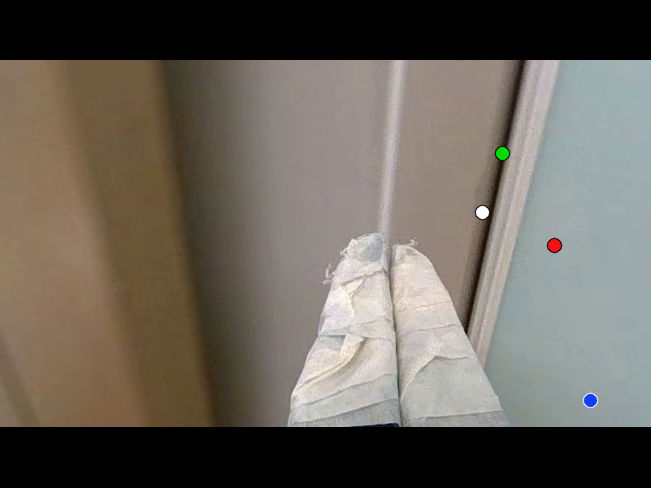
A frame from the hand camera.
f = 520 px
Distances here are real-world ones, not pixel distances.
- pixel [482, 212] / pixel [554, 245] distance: 4 centimetres
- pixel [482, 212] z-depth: 29 centimetres
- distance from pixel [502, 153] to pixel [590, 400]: 15 centimetres
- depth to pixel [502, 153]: 28 centimetres
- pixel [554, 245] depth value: 27 centimetres
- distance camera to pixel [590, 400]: 29 centimetres
